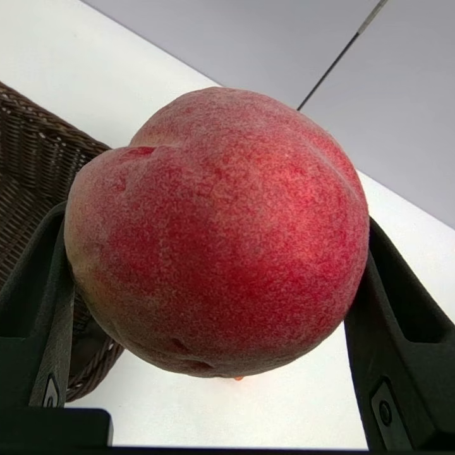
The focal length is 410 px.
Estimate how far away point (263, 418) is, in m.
0.420
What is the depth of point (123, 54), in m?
0.565
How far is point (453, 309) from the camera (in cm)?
51.4
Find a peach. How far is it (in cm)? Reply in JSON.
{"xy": [217, 213], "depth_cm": 8.1}
